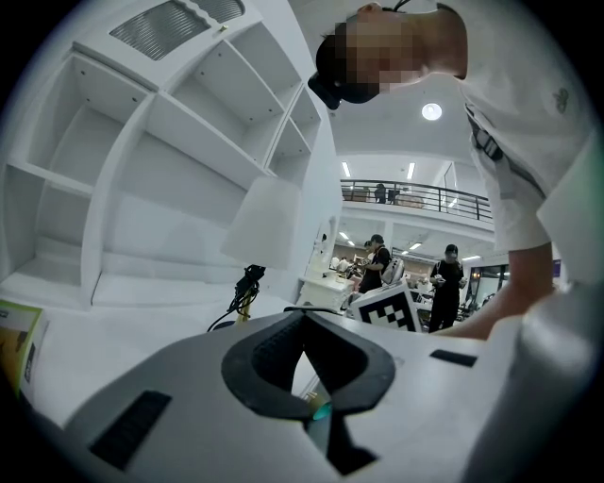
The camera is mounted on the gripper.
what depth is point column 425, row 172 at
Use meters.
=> Roughly 3.688 m
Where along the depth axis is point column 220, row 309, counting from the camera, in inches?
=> Roughly 16.0 in
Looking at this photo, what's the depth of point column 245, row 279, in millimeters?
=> Roughly 269 mm
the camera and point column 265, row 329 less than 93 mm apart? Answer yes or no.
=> Yes
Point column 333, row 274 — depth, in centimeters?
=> Roughly 208.9 cm
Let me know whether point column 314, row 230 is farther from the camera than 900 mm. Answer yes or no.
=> Yes
